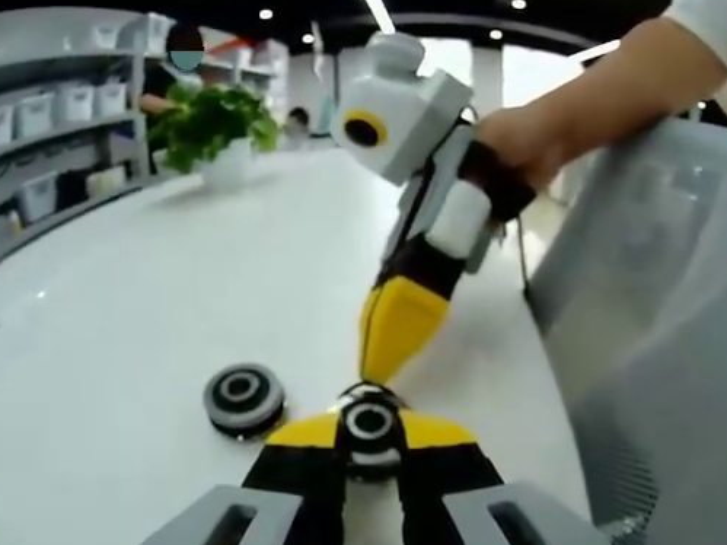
Could you estimate how much farther the point at (x=531, y=54) is from the camera than the wheel near (x=370, y=420)?
Close to 3543 mm.
Could you estimate how much farther the point at (x=127, y=248) is from the camera than the point at (x=423, y=402)?
Close to 229 mm.
Could you estimate how much farther the point at (x=236, y=303) is from the camera than the point at (x=510, y=446)?
Close to 121 mm.
